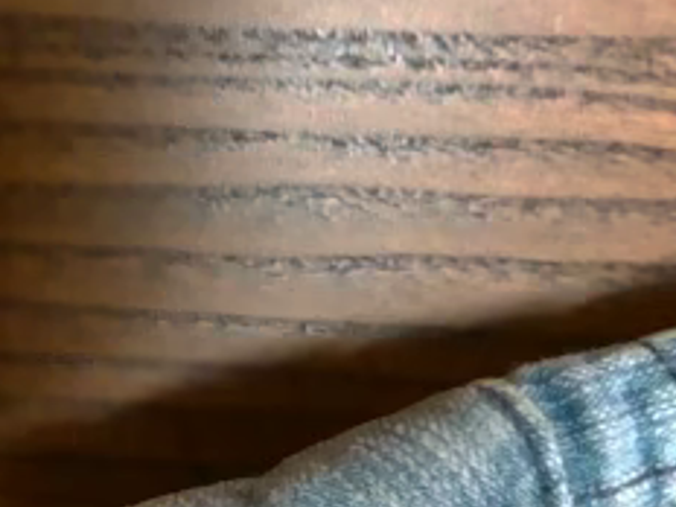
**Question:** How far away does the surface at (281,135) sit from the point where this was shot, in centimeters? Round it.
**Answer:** 10 cm.

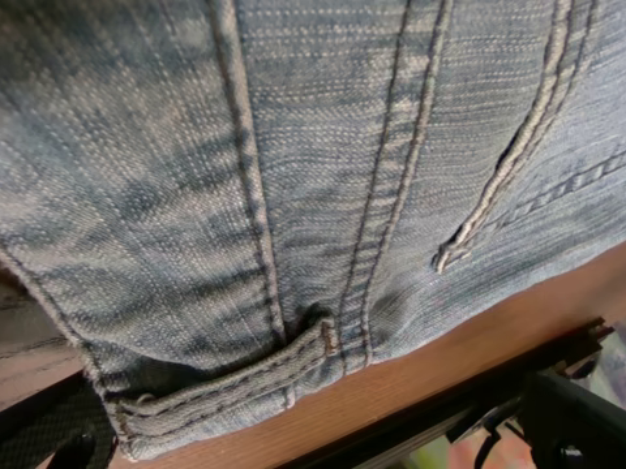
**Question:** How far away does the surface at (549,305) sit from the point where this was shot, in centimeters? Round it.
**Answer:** 29 cm.

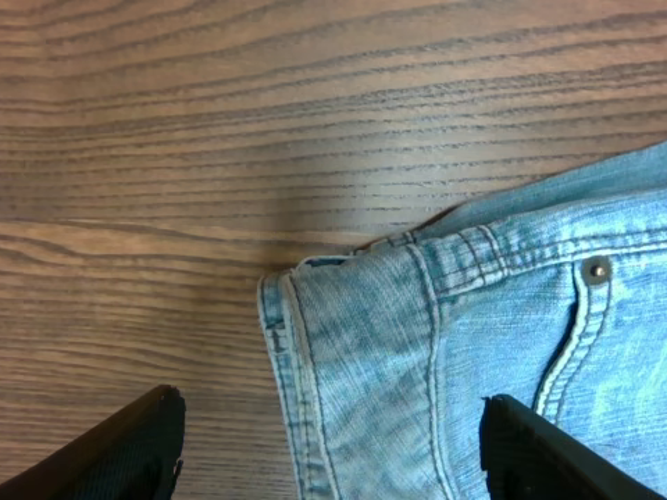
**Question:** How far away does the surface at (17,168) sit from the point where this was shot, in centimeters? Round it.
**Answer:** 19 cm.

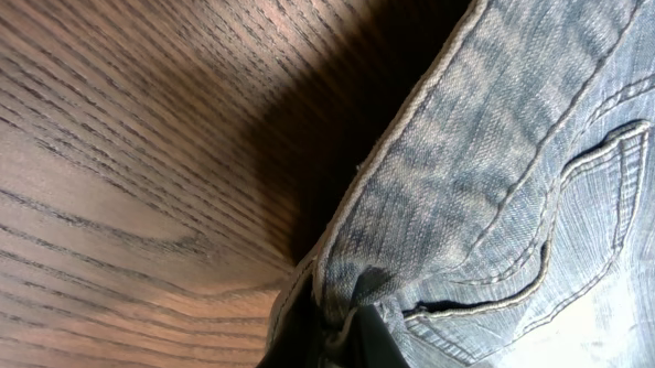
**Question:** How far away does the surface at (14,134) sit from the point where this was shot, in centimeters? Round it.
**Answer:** 8 cm.

